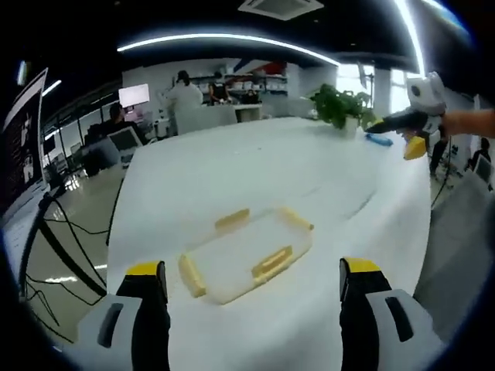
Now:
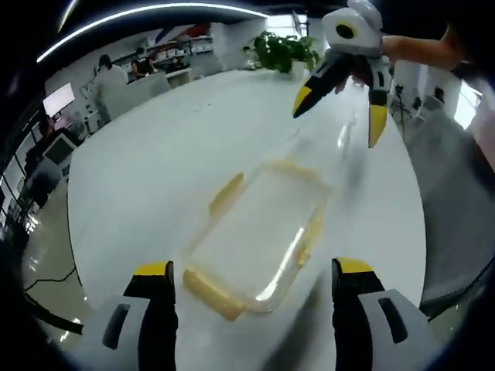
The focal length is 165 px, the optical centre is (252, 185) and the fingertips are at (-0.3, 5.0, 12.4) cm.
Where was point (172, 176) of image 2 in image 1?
[205, 195]
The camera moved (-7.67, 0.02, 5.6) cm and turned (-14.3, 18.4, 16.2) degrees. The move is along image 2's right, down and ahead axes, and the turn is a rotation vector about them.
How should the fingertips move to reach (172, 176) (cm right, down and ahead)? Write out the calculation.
Same point in image 1: (205, 195)
Lens distortion: too large to triangulate
Depth ≈ 24.2 cm
Right of the camera ≈ -13.0 cm
Down from the camera ≈ -1.5 cm
Offset = (right, down, depth) − fingertips = (-13.0, -1.5, 24.2) − (-0.3, 5.0, 12.4) = (-12.7, -6.5, 11.8) cm
Would the fingertips close on that exact spot? no
